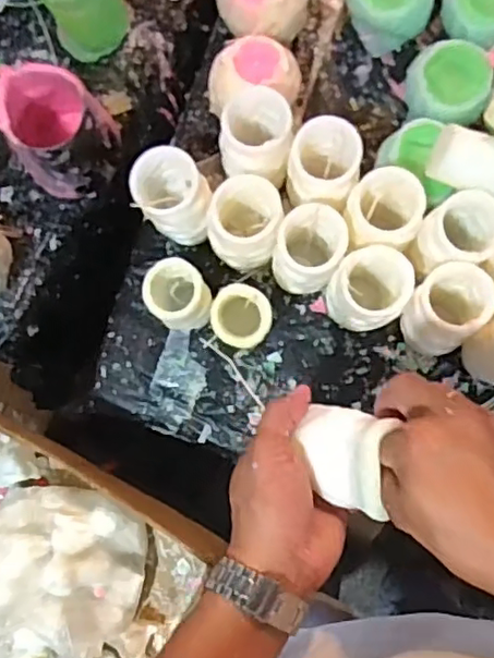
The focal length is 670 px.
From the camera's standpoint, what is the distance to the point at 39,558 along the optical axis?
2.288 ft

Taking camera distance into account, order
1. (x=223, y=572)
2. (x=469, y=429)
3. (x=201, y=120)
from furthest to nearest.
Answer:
1. (x=201, y=120)
2. (x=223, y=572)
3. (x=469, y=429)

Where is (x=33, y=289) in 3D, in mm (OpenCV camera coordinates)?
(-228, -42, 714)

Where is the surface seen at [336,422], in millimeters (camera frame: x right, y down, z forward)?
(61, 64, 453)

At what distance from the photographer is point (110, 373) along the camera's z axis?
683 millimetres

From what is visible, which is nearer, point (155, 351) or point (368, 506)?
point (368, 506)

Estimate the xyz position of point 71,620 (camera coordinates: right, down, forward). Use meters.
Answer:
(-0.189, 0.314, 0.698)

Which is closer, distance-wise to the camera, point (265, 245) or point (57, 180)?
point (265, 245)

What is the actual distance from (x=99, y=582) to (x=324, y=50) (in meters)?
0.614

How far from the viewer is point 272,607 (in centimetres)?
39.3

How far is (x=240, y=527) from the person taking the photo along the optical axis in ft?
1.381

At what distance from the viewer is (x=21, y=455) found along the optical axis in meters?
0.751

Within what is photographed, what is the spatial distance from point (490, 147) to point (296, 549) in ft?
1.200

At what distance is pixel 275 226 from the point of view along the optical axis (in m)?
0.582

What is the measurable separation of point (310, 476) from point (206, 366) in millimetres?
251

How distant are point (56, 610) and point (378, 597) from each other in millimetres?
775

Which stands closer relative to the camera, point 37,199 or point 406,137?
point 406,137

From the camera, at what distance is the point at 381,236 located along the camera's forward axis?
1.897 ft

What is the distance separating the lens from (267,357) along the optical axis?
2.192ft

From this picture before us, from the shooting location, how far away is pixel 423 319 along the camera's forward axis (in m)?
0.563

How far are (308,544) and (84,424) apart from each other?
3.259 feet

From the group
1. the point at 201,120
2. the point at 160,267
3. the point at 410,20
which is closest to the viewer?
the point at 160,267

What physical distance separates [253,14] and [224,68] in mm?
60
